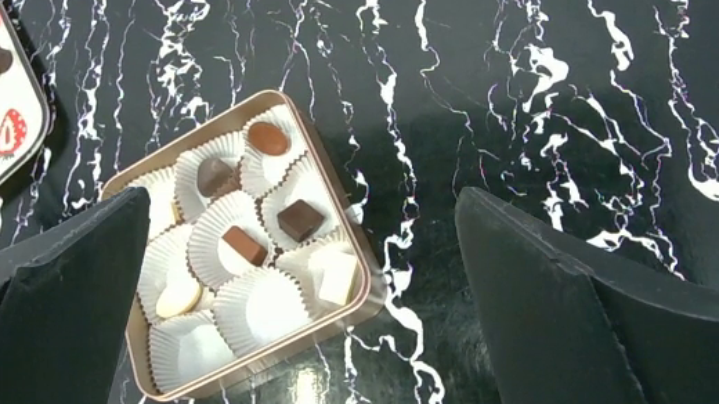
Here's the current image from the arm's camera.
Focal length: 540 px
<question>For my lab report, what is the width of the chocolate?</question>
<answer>Something like 1.1 inches.</answer>
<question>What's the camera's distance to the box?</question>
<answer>The camera is 14.8 inches from the box.</answer>
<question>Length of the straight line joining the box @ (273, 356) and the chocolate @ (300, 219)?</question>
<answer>Approximately 4.0 inches.</answer>
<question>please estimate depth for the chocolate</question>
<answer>It's 16.7 inches away.</answer>
